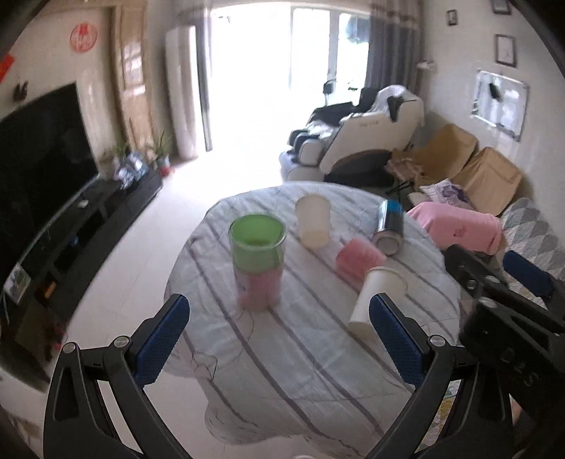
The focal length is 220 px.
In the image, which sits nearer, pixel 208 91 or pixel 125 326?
pixel 125 326

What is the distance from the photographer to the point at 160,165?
79.25 inches

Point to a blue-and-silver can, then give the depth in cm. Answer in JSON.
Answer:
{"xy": [388, 230], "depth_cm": 36.3}

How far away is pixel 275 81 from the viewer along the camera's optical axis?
2.378 meters

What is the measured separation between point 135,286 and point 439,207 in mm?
1701

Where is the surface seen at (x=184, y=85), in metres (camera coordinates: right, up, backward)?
(-1.041, 1.647, -1.866)

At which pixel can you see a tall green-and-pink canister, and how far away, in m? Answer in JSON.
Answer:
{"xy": [258, 261], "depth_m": 0.240}

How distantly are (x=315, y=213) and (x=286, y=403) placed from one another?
315 mm

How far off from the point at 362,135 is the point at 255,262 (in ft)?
5.566

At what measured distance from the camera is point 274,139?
9.511 feet

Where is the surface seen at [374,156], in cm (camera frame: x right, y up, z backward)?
(85.2, 66.9, -170.7)

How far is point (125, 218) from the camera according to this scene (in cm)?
141.9

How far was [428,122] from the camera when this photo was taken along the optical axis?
1.769 metres

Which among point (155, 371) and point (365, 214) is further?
point (365, 214)

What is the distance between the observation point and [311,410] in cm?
19.6

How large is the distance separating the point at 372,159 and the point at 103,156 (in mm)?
2394

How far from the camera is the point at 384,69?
67.55 inches

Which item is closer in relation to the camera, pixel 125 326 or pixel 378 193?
pixel 125 326

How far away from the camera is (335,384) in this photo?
0.720 ft
